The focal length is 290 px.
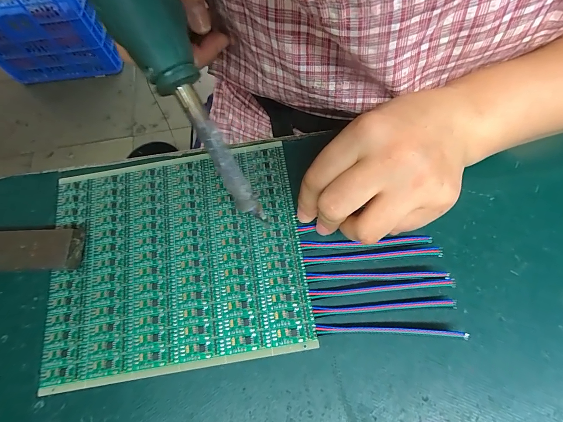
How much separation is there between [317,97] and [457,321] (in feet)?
0.635

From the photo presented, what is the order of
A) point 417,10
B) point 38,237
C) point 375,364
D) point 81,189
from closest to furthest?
point 417,10 → point 375,364 → point 38,237 → point 81,189

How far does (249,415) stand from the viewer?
19.0cm

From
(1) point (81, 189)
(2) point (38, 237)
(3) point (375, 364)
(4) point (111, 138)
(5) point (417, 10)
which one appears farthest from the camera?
(4) point (111, 138)

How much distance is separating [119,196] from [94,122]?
4.405 ft

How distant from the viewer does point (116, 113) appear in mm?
1321

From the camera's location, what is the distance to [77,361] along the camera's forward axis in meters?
0.204

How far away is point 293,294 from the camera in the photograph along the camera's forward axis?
8.34 inches

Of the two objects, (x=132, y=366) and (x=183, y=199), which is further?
(x=183, y=199)

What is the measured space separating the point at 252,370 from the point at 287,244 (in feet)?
0.293

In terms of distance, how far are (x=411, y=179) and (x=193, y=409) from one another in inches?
7.81

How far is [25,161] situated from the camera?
3.876ft

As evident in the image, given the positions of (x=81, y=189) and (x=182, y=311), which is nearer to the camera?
(x=182, y=311)

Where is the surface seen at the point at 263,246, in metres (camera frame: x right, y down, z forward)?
(-0.014, 0.027, 0.224)

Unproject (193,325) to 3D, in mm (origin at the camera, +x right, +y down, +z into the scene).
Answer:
(-62, 81, 208)

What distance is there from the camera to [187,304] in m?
0.213

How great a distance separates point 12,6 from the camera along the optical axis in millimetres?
1110

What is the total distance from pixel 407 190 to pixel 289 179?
101mm

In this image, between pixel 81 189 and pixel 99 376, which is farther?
pixel 81 189

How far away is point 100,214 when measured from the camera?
0.240m

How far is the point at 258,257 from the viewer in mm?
222

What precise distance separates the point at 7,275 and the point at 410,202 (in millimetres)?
293

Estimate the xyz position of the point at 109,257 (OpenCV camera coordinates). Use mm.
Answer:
(-134, 36, 227)
